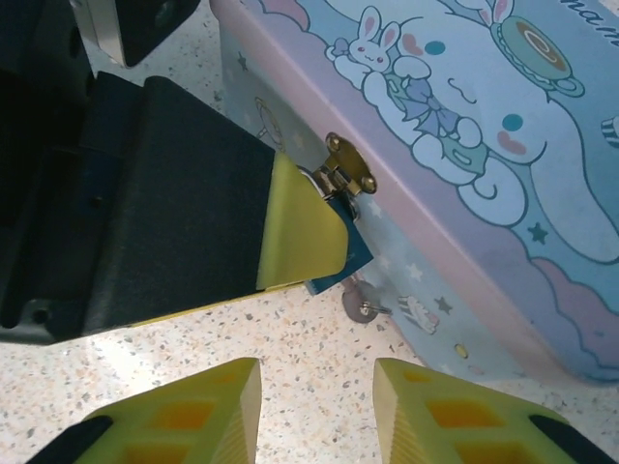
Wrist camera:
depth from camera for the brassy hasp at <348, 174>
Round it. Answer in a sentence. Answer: From the viewpoint of this photo, the brassy hasp at <348, 174> is 5 inches away.
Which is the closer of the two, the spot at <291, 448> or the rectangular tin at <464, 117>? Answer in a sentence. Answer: Out of the spot at <291, 448> and the rectangular tin at <464, 117>, closest to the camera is the rectangular tin at <464, 117>.
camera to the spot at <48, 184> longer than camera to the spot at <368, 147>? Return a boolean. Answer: False
